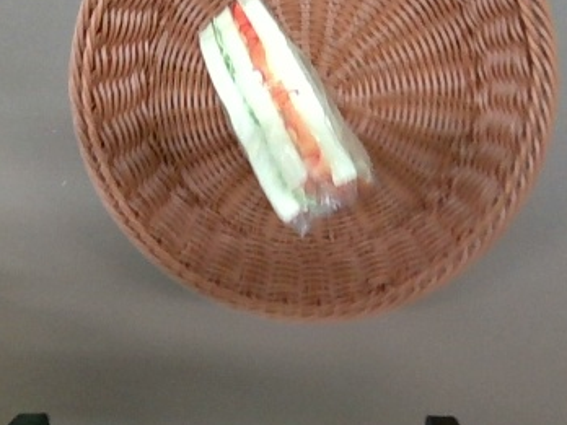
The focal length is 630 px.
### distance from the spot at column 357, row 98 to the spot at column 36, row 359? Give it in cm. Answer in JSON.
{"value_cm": 32.7}

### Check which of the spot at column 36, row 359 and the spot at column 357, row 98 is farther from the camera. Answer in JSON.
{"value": "spot at column 36, row 359"}

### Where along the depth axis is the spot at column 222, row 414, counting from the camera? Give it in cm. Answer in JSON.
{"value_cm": 51.7}

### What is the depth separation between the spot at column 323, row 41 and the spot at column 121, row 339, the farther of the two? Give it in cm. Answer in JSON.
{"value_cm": 8.8}

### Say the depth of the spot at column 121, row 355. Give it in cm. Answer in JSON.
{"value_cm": 50.4}

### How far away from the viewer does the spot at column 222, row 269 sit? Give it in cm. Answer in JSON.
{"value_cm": 43.7}

